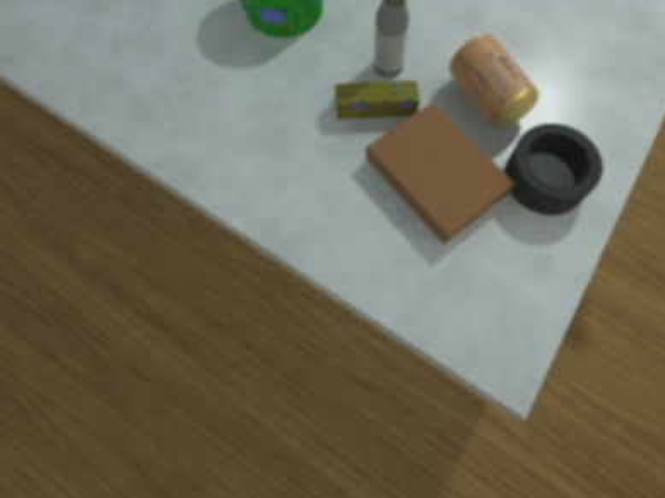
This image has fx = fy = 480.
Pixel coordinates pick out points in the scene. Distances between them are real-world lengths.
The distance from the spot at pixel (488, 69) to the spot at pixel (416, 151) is 141 millimetres.
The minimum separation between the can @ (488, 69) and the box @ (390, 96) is 52 millimetres.
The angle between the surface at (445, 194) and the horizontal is 0°.
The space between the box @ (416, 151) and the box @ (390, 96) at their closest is 11 millimetres.
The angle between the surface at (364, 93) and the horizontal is 1°.
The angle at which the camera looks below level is 70°.
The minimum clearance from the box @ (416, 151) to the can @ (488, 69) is 39 millimetres.
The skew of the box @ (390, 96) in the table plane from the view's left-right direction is 3°.
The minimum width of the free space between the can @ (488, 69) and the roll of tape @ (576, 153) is 33 millimetres.
